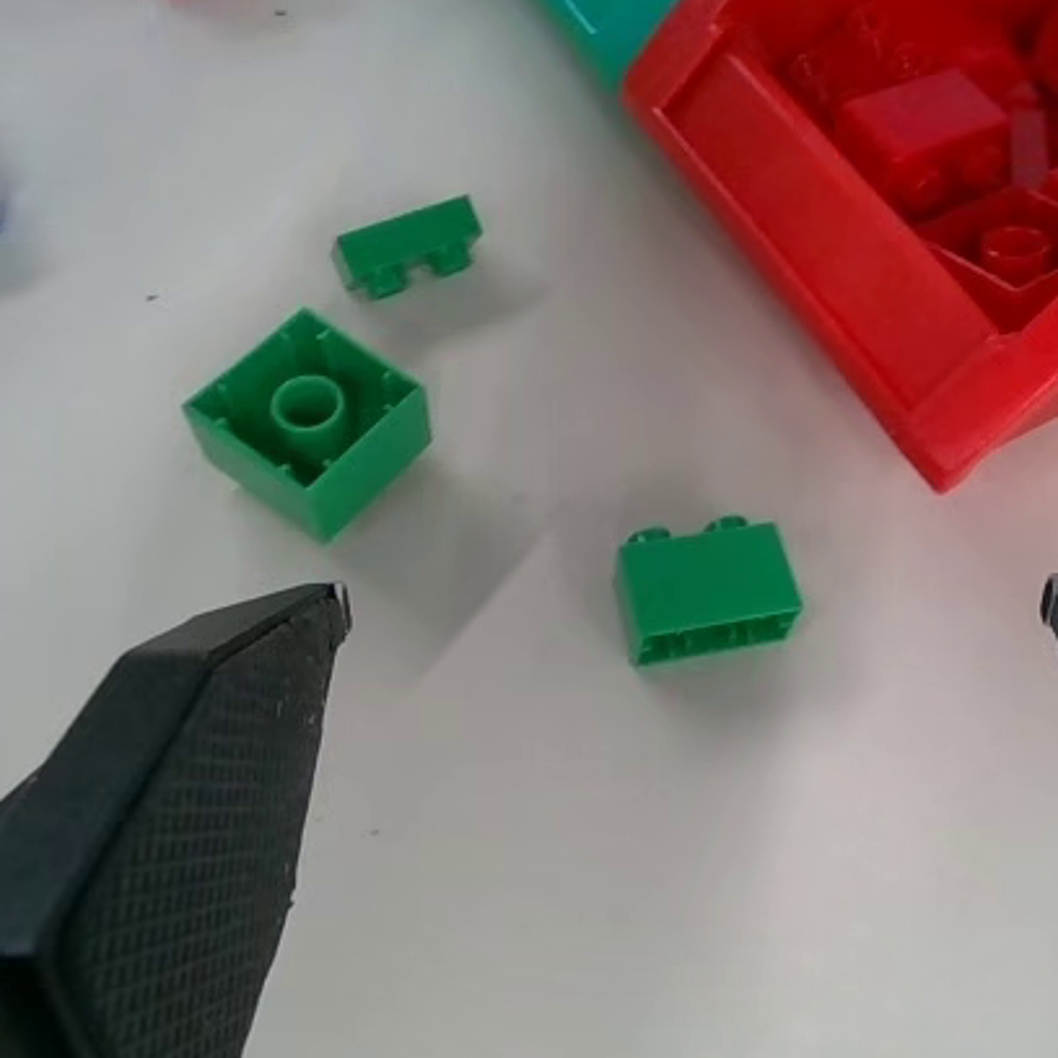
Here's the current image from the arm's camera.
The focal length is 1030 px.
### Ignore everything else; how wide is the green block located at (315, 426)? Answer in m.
0.035 meters

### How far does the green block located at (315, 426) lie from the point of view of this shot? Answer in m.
0.191 meters

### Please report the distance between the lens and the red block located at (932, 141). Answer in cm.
21.1 centimeters

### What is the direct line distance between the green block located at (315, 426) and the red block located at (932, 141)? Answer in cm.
13.6 centimeters

